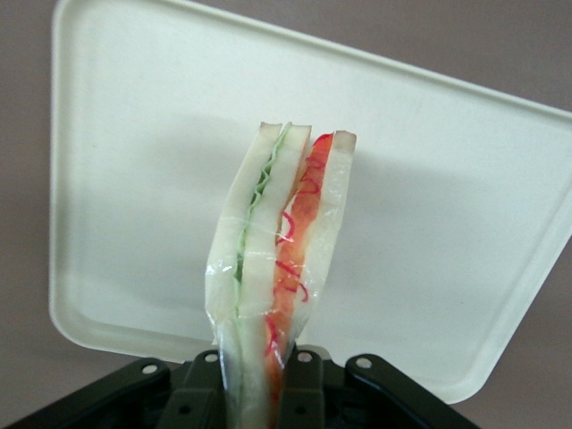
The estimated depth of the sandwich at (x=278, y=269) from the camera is twelve centimetres.
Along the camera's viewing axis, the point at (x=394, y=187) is twenty-five centimetres out.
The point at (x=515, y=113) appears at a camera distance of twenty-four centimetres.
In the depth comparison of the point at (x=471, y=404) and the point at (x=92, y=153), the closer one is the point at (x=92, y=153).
